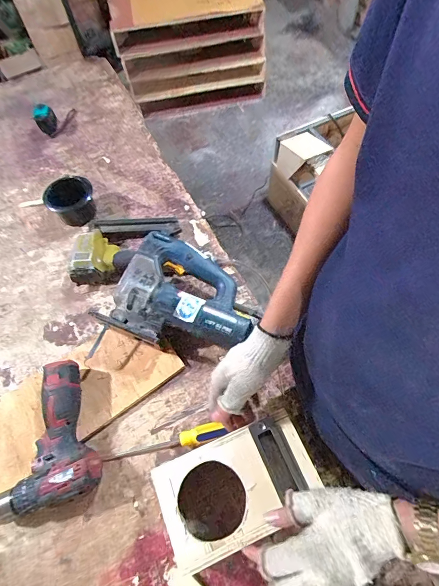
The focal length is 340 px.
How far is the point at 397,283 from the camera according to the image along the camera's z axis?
10.17 inches

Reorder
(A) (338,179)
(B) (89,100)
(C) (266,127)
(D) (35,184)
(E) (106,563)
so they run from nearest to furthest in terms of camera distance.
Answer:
(A) (338,179) → (E) (106,563) → (D) (35,184) → (B) (89,100) → (C) (266,127)

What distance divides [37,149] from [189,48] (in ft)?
4.503

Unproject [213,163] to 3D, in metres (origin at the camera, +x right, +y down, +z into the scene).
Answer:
(-0.036, -0.721, 1.885)

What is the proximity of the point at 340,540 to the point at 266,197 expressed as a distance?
1612 millimetres

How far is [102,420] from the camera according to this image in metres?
0.556

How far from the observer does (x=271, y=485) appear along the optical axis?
43.2 centimetres

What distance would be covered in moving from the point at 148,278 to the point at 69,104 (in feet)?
2.489

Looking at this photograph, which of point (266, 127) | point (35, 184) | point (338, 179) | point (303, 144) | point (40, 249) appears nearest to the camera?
point (338, 179)

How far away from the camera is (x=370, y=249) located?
281mm

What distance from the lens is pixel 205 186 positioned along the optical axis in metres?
1.818

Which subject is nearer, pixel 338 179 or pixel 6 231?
pixel 338 179

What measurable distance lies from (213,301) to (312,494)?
32.3 cm

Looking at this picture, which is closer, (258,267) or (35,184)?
(35,184)

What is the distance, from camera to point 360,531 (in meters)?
0.333

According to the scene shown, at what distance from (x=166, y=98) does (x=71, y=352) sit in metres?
1.917

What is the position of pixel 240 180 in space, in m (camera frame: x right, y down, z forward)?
(0.113, -0.610, 1.827)

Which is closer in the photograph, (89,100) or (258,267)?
(89,100)

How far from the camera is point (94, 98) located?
1.011 meters

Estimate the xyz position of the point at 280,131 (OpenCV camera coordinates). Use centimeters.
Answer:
(34.7, -92.3, 193.3)

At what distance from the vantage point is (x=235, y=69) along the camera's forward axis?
190.9 centimetres

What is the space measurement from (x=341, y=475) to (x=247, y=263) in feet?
3.810

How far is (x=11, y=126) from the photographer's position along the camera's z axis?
982 mm
